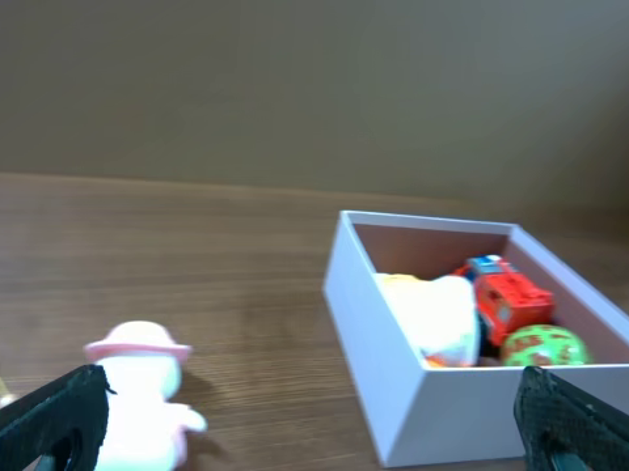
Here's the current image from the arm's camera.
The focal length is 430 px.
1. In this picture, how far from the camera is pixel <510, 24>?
23.5 inches
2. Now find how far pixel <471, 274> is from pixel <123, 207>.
15.7 inches
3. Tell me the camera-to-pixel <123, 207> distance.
20.1 inches
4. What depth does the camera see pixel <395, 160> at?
26.2 inches
